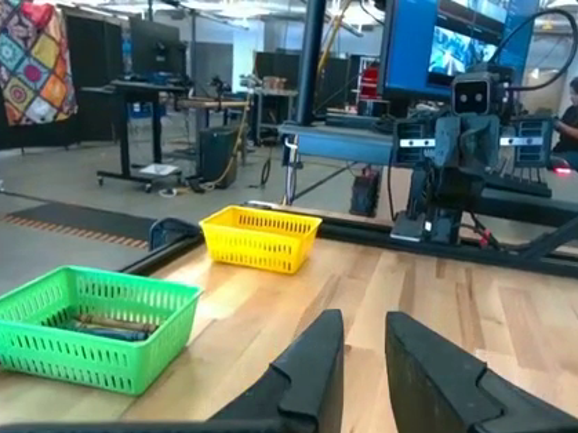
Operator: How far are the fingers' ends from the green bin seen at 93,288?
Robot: 40.5 cm.
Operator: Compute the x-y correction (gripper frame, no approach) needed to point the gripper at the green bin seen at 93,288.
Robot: 24.0 cm left and 12.7 cm down.
